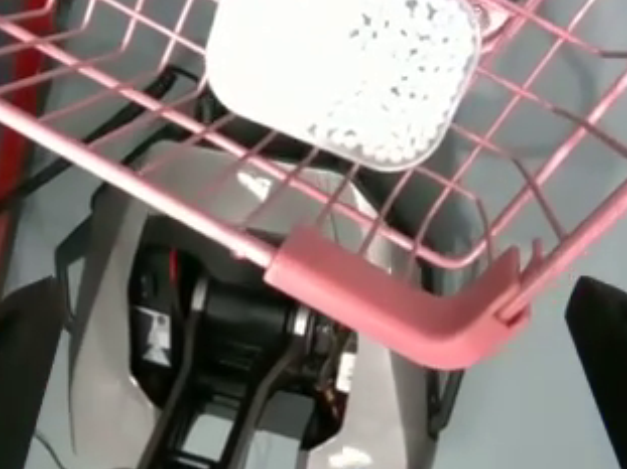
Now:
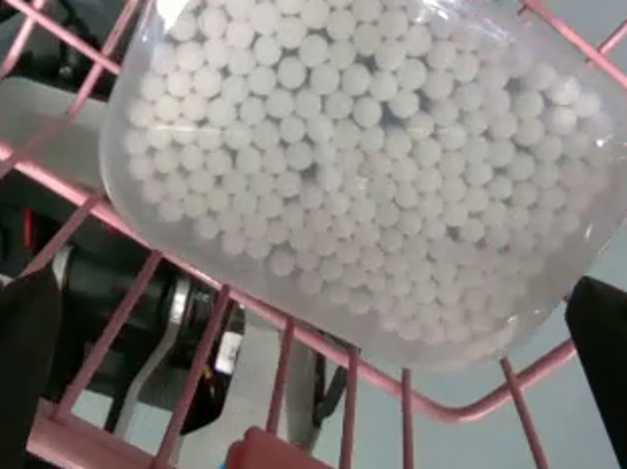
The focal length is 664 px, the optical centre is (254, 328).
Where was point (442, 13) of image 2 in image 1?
out of view
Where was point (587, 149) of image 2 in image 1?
[462, 35]
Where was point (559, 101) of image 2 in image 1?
[441, 11]
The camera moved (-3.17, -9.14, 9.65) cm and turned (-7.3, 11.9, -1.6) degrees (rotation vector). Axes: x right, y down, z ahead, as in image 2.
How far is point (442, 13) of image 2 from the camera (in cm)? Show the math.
Same point in image 1: out of view, so can't triangulate
Estimated depth ≈ 10.7 cm
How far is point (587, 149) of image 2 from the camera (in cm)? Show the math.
Same point in image 1: (462, 35)
Lens distortion: small
With the camera's turn undone = (462, 35) rotated by (7.3, -11.9, 1.6) degrees = (336, -52)
Shift in x = 336 - 587 = -251 px
Pixels from centre = 336 - 254 = 82 px
Depth = (focal length · move right - pixels from centre · move ahead) / shift = (664 · (-3.17) - 82 · 9.65) / (-251) = (-2104.88 - 791.3) / (-251) = -2896.18 / (-251) = 11.5 cm
